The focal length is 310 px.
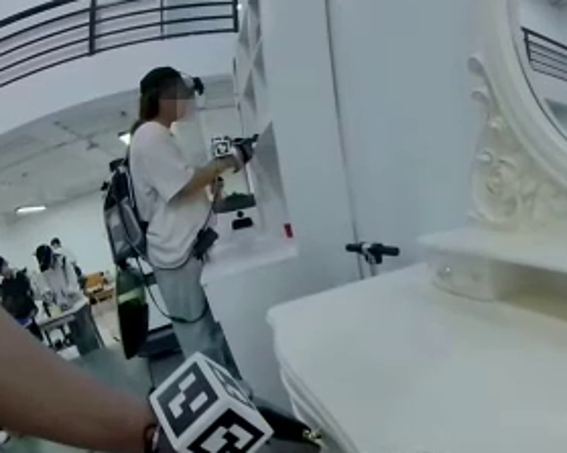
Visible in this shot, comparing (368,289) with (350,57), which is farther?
(350,57)

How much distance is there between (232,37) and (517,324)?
371.1 centimetres

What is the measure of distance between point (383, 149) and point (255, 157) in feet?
3.404

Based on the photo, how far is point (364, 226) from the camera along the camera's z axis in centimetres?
107.9

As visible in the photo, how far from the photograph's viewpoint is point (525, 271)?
369 millimetres

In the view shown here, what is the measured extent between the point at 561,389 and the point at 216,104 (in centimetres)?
440.0

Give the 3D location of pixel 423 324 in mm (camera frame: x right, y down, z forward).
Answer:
(188, 134, 381)

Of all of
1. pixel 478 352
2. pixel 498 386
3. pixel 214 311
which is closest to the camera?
pixel 498 386

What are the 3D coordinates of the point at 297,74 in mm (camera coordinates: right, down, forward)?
(23, -550, 1141)

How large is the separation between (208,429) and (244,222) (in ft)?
7.720

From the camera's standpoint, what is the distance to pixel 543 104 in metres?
0.355

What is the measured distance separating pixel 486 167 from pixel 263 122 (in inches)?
41.01

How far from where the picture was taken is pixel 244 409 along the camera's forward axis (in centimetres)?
23.6

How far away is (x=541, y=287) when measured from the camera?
355 millimetres

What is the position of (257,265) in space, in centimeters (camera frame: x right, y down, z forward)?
(-9.8, 13.7, 117.3)

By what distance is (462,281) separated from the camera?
42.1 centimetres

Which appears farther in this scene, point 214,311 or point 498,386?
point 214,311

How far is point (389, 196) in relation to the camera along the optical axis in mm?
875

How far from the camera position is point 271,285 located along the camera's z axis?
46.21 inches

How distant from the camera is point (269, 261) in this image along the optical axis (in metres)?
1.189

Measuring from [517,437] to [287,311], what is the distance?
0.462 meters

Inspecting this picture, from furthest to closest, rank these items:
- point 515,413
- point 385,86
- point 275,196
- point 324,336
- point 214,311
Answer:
point 275,196
point 214,311
point 385,86
point 324,336
point 515,413
